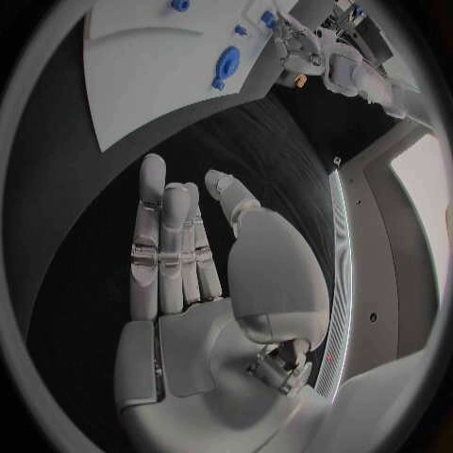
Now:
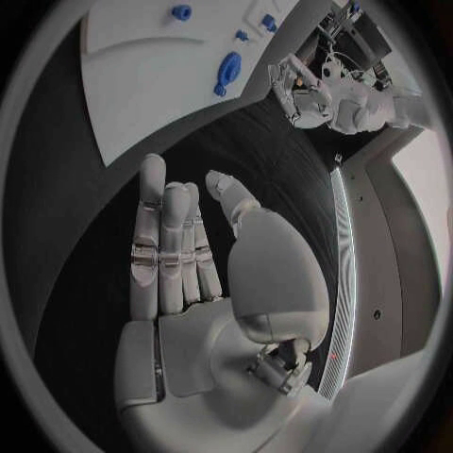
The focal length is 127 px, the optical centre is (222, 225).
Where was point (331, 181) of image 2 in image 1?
[330, 183]
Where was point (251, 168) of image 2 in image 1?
[249, 166]
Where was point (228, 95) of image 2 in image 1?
[227, 90]
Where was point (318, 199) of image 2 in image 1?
[316, 200]
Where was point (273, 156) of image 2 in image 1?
[272, 155]
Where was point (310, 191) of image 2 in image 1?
[308, 192]
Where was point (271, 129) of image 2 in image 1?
[270, 129]
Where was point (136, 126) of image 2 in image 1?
[133, 114]
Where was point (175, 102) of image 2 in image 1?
[173, 92]
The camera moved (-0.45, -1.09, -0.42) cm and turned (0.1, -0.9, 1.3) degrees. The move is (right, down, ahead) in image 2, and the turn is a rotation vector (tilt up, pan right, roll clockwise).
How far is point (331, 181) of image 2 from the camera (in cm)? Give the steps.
In image 1: (330, 183)
Lens distortion: too large to triangulate
Estimated depth ≈ 211.2 cm
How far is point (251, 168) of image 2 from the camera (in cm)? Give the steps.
In image 1: (249, 166)
Lens distortion: too large to triangulate
Estimated depth ≈ 85.9 cm
